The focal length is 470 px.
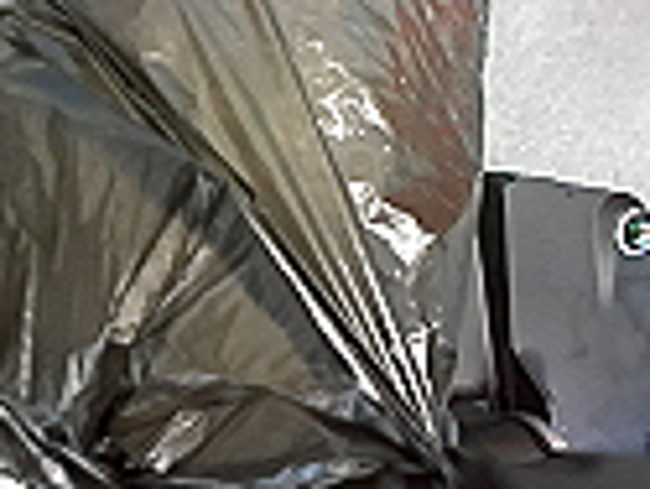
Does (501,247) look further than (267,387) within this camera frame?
Yes

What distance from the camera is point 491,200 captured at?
1.747 ft

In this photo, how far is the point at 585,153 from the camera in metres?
0.930

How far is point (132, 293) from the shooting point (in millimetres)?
149

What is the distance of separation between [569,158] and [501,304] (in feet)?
1.799

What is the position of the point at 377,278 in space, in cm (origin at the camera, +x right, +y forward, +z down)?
(1.5, 13.5, 1.0)

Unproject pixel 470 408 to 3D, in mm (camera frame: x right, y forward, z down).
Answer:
(148, 478, 167)

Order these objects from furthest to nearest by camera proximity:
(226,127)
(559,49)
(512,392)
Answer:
(559,49) → (512,392) → (226,127)

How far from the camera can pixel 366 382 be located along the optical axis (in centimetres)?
13.2

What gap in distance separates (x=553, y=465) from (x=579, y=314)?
441 mm

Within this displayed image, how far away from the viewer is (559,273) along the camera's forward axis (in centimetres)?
53.1

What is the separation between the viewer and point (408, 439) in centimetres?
13.5

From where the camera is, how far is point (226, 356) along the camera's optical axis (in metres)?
0.142

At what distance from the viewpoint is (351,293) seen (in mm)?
131

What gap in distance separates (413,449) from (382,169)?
0.084 meters

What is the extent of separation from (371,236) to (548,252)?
460 millimetres

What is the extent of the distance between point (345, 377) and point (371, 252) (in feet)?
0.118

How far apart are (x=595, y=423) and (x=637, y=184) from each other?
65.9 centimetres

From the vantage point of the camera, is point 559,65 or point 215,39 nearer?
point 215,39

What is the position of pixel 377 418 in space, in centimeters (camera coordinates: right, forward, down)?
(1.5, 13.3, 4.9)

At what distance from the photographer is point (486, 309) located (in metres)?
0.525

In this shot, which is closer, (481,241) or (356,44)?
(356,44)

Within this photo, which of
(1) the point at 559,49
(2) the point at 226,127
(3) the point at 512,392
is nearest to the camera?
(2) the point at 226,127
